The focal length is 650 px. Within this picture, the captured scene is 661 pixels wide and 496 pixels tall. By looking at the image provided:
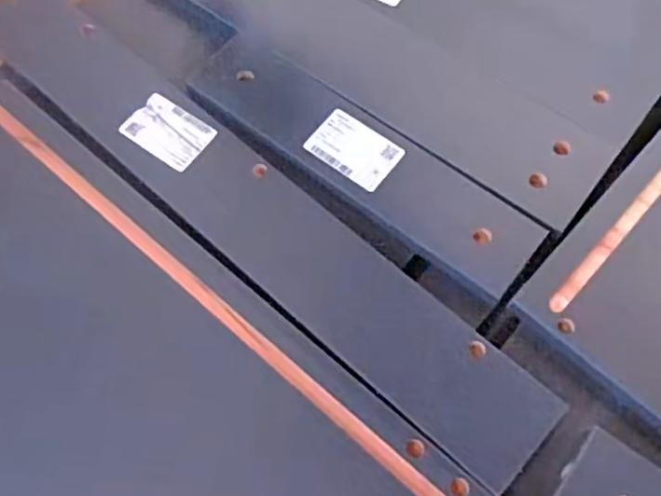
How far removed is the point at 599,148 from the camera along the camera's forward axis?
0.45 m

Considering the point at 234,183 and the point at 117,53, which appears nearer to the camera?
the point at 234,183

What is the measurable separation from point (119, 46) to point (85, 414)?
0.28 meters

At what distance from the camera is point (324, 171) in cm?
45.0

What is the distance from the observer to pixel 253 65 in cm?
48.8

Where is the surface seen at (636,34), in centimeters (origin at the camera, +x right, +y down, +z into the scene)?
(23.0, -16.0, 48.7)

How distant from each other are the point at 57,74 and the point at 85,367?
0.744ft

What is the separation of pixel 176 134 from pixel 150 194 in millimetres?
50

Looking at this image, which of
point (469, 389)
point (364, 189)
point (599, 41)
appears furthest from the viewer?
point (599, 41)

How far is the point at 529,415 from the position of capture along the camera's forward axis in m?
0.38

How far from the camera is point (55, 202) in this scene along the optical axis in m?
0.46

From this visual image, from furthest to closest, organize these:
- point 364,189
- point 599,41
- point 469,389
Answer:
1. point 599,41
2. point 364,189
3. point 469,389

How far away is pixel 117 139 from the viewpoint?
0.47 metres

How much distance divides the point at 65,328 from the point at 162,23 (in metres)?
0.25

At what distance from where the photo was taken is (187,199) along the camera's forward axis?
441mm

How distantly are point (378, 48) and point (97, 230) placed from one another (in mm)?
245

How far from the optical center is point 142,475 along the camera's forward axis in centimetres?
40.0

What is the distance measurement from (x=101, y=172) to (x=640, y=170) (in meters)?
0.37

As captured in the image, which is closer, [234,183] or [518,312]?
[518,312]

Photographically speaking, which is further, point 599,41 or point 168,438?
point 599,41

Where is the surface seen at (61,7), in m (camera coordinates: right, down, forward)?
(-0.218, -0.195, 0.527)

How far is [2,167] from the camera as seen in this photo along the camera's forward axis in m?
0.46

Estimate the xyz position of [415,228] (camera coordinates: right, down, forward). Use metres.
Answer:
(0.056, -0.013, 0.431)
